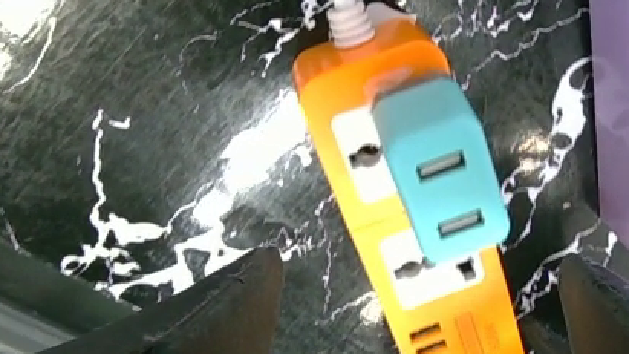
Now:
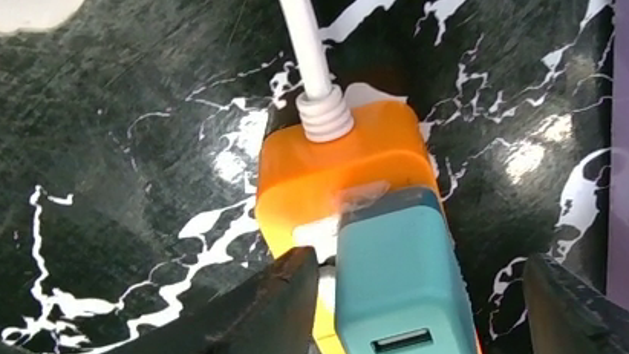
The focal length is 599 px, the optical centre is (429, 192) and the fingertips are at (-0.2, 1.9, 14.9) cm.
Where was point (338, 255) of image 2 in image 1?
[376, 122]
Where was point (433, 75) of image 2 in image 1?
out of view
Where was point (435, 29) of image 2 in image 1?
out of view
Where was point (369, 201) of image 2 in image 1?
[396, 83]
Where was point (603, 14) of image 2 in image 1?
out of view
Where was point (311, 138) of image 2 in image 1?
[340, 45]
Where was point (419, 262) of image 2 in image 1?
[448, 104]
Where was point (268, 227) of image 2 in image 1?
[309, 118]
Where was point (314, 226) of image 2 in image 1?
[349, 114]
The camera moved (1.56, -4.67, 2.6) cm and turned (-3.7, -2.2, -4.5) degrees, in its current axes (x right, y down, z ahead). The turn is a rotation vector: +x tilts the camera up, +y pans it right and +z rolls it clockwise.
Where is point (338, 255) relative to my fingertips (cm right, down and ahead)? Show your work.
Match in image 1: (376, 122)
Lens distortion: small
Corrected for the turn = (376, 122) rotated by (3.7, 2.2, 4.5) degrees = (406, 80)
Shift in y = 80 - 255 = -175 px
Pixels from centre = 80 - 192 = -112 px
Depth = (focal length * move down - pixels from centre * move ahead) / shift = (599 * (-4.67) - (-112) * 2.6) / (-175) = (-2797.33 - (-291.2)) / (-175) = -2506.13 / (-175) = 14.3 cm
Right of the camera = (x - centre x) * depth / focal length = (338 - 429) * 14.3 / 599 = -2.2 cm
Down from the camera = (y - centre y) * depth / focal length = (255 - 192) * 14.3 / 599 = 1.5 cm
Offset = (right, down, depth) - fingertips = (-2.2, 1.5, 14.3) - (-0.2, 1.9, 14.9) = (-2.0, -0.4, -0.6) cm
Would the fingertips close on that exact spot? yes
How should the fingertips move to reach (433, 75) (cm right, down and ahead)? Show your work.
Match in image 1: out of view, so can't triangulate
Estimated depth: about 17.5 cm
Right of the camera = (x - centre x) * depth / focal length = (433 - 429) * 17.5 / 599 = 0.1 cm
Down from the camera = (y - centre y) * depth / focal length = (75 - 192) * 17.5 / 599 = -3.4 cm
Offset = (right, down, depth) - fingertips = (0.1, -3.4, 17.5) - (-0.2, 1.9, 14.9) = (0.3, -5.3, 2.6) cm
Would the fingertips close on that exact spot? no
